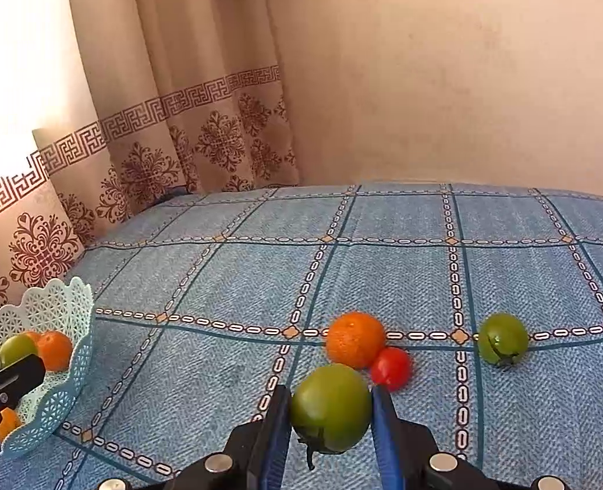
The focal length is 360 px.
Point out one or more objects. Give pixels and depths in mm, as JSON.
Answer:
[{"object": "blue checked bedspread", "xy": [557, 434], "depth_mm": 144}]

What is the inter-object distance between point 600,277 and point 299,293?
0.268 m

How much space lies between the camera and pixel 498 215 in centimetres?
36.1

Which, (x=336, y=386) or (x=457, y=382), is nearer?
(x=336, y=386)

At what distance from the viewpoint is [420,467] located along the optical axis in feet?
0.218

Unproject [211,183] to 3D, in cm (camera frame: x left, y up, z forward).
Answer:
(20.8, 14.7, 80.9)

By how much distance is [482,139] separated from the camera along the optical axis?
920 millimetres

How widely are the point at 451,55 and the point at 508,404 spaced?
3.142ft

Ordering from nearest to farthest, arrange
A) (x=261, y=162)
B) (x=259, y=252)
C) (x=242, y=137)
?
(x=259, y=252)
(x=242, y=137)
(x=261, y=162)

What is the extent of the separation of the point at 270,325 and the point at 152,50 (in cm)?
59.5

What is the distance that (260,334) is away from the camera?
0.894 ft

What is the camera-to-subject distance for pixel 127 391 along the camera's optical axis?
23.9 cm

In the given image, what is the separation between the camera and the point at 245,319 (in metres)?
0.289

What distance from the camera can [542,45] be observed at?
711 mm

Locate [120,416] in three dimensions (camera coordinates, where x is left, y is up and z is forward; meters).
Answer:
(0.137, -0.119, 0.218)

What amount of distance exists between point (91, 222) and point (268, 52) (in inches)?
28.50

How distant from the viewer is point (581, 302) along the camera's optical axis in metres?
0.216

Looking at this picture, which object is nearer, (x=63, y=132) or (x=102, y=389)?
(x=102, y=389)
